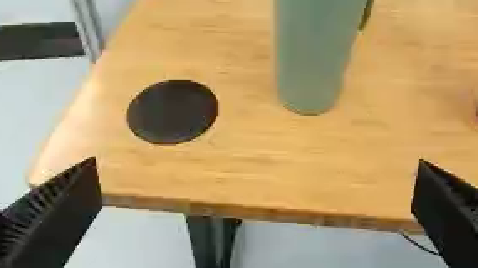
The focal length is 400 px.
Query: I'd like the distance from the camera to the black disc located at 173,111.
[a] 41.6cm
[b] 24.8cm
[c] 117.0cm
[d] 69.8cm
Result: a
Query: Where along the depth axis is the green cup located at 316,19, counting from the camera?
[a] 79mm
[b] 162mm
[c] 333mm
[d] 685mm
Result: c
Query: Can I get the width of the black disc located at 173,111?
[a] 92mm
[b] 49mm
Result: a
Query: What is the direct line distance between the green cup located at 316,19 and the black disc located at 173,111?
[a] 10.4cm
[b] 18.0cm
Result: b
